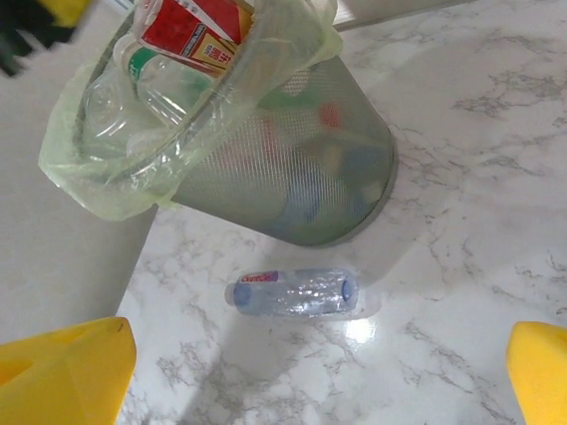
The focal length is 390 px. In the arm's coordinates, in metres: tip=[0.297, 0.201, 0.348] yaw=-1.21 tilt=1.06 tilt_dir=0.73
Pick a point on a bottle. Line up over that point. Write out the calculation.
Bottle: pixel (311, 292)
Spot straight below the gripper: (529, 393)
Error right in the image ≈ -0.198 m
Error up in the image ≈ 0.104 m
Image right, in the arm's axes = (cos(yaw), sin(yaw)) = (cos(-1.21), sin(-1.21)) = (0.353, -0.936)
Image up, in the arm's axes = (-sin(yaw), cos(yaw)) = (0.936, 0.353)
Move = error right * image right + error up * image up = -0.198 * (0.353, -0.936) + 0.104 * (0.936, 0.353) = (0.027, 0.222) m
Goal = tip + move = (0.297, 0.201) + (0.027, 0.222) = (0.324, 0.423) m
Length of the move = sqrt(0.027^2 + 0.222^2) = 0.224 m
Lined up already (within 0.02 m)? 0.224 >= 0.02, so no
